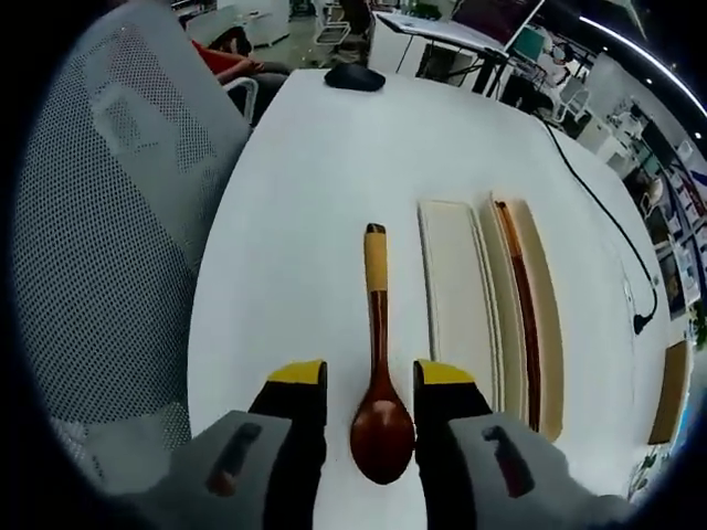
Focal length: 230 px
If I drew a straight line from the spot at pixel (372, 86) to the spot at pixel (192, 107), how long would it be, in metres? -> approximately 0.266 m
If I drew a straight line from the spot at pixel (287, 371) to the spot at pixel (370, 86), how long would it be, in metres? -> approximately 0.384 m
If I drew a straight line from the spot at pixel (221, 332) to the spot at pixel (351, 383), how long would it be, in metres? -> approximately 0.097 m
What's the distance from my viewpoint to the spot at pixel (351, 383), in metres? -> approximately 0.134 m
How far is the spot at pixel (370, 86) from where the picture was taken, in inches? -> approximately 11.6 in
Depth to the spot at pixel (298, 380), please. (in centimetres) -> approximately 8.3 cm
